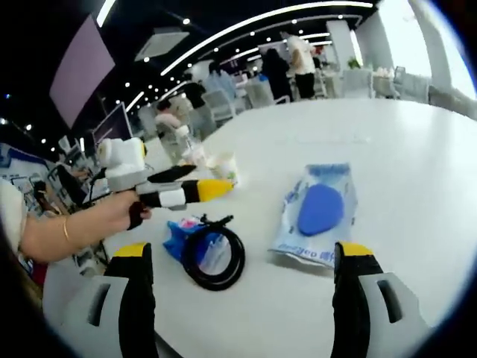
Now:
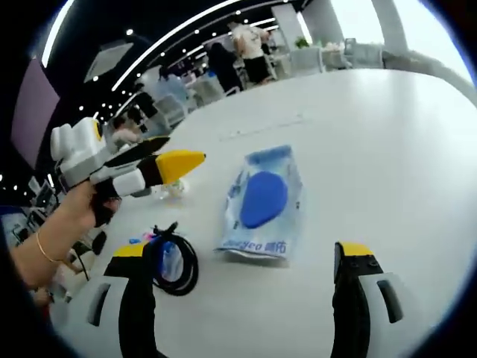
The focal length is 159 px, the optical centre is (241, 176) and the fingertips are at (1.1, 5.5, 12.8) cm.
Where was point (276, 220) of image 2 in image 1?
[332, 232]
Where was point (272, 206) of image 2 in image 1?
[329, 219]
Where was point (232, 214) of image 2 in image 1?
[289, 219]
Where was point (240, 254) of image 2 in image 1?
[295, 258]
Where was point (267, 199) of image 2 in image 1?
[325, 211]
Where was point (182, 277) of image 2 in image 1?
[225, 272]
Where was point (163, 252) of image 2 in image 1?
[209, 243]
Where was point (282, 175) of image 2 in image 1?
[340, 191]
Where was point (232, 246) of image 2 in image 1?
[288, 250]
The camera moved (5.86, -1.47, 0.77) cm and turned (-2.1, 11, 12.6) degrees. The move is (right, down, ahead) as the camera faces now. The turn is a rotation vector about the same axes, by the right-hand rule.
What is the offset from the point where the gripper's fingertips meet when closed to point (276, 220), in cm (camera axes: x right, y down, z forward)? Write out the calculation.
Match in image 1: (332, 232)
Lens distortion: too large to triangulate
Estimated depth ≈ 21.7 cm
Right of the camera ≈ 5.1 cm
Down from the camera ≈ 6.3 cm
Offset = (right, down, depth) - fingertips = (5.1, 6.3, 21.7) - (1.1, 5.5, 12.8) = (4.0, 0.8, 8.9) cm
Between the fingers? no
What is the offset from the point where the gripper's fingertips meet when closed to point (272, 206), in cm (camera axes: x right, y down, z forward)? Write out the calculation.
Match in image 1: (329, 219)
Lens distortion: too large to triangulate
Estimated depth ≈ 23.2 cm
Right of the camera ≈ 4.6 cm
Down from the camera ≈ 4.6 cm
Offset = (right, down, depth) - fingertips = (4.6, 4.6, 23.2) - (1.1, 5.5, 12.8) = (3.5, -0.9, 10.4) cm
Between the fingers? no
